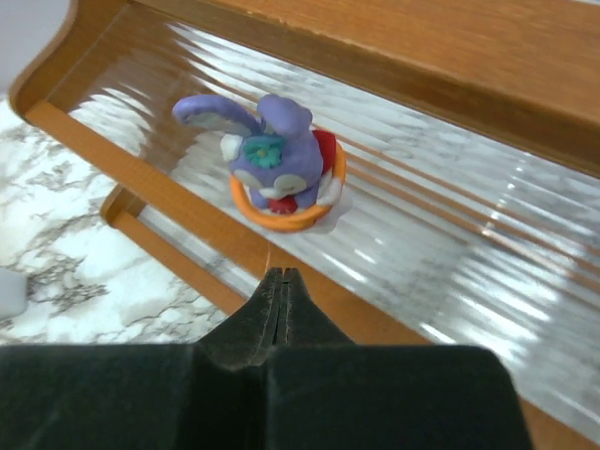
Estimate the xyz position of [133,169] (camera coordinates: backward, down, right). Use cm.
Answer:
(-25.2, -3.5, -10.6)

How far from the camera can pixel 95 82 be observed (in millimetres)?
318

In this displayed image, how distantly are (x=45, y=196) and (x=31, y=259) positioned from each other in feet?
0.27

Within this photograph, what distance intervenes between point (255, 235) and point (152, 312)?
0.766ft

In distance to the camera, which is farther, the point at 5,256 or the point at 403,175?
the point at 5,256

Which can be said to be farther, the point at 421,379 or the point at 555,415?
the point at 555,415

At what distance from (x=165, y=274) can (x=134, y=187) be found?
0.18 m

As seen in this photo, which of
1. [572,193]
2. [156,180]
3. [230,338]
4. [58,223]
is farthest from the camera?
[58,223]

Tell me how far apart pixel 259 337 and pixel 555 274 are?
0.31 meters

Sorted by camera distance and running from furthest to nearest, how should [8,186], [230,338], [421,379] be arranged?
[8,186] → [230,338] → [421,379]

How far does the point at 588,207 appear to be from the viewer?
0.32 meters

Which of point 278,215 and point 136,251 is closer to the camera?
point 278,215

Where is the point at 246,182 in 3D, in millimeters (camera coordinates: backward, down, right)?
(-157, -17, -21)

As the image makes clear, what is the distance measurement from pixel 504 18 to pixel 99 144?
0.27m

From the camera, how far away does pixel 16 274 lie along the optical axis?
0.44m

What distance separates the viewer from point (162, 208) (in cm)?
23.5

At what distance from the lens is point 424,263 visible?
33.9 centimetres

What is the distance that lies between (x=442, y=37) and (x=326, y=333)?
6.0cm

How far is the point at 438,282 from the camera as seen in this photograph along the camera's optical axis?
331 millimetres

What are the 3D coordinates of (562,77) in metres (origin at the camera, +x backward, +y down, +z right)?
(-0.055, -0.021, 0.037)

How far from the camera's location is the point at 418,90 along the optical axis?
2.63 inches

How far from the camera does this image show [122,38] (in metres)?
0.32

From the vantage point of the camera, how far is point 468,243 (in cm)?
33.5
